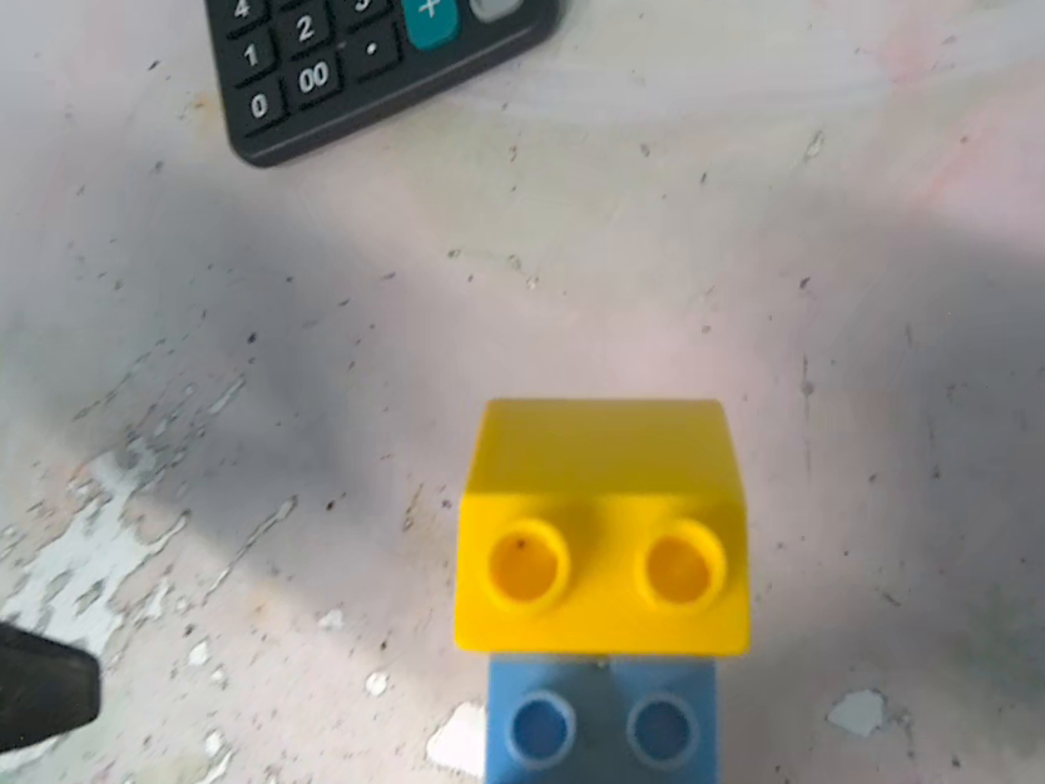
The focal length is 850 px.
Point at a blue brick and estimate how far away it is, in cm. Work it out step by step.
Pixel: (620, 699)
Edge pixels: (488, 726), (717, 728)
Size in pixels = sqrt((717 - 488)^2 + (728 - 726)^2) = 229 px
Actual size: about 2.6 cm
Depth = focal length * actual size / size in pixels = 850 * 2.6 / 229 = 9.7 cm
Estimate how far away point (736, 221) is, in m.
0.235
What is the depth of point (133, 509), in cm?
28.3
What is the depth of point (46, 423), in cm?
30.5
